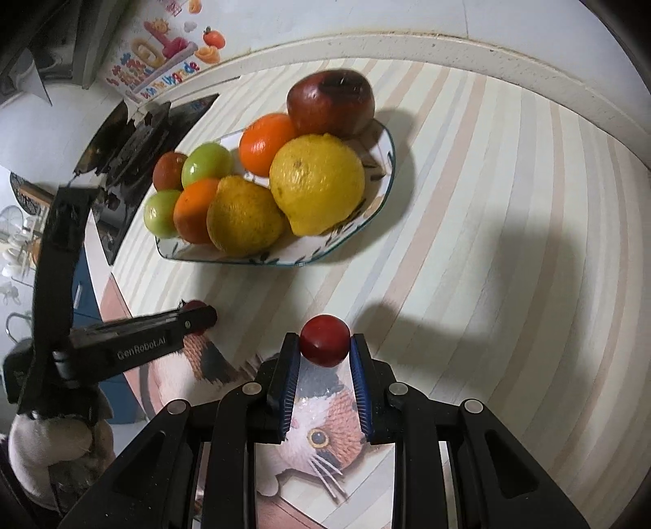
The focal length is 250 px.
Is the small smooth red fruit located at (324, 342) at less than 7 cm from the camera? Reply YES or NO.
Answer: NO
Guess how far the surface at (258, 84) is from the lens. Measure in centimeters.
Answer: It's roughly 33.2 cm from the lens.
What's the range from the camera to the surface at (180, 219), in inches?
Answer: Roughly 7.5 in.
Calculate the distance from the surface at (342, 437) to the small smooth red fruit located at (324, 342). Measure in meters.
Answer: ~0.085 m
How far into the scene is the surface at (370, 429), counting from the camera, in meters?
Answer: Approximately 0.065 m.
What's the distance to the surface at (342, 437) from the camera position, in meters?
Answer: It's 0.147 m away.
